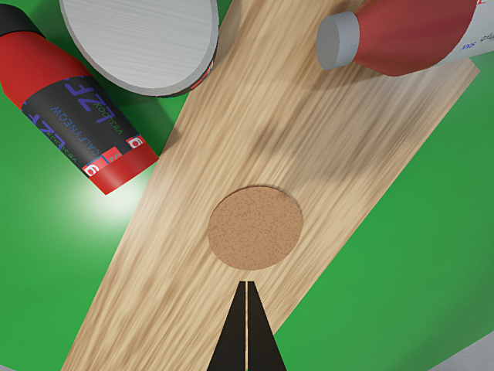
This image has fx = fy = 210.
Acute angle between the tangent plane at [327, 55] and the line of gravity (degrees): 0°
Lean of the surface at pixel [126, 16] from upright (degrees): 90°
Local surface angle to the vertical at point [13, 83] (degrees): 77°
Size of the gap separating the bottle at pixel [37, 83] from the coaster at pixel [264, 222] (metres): 0.066 m
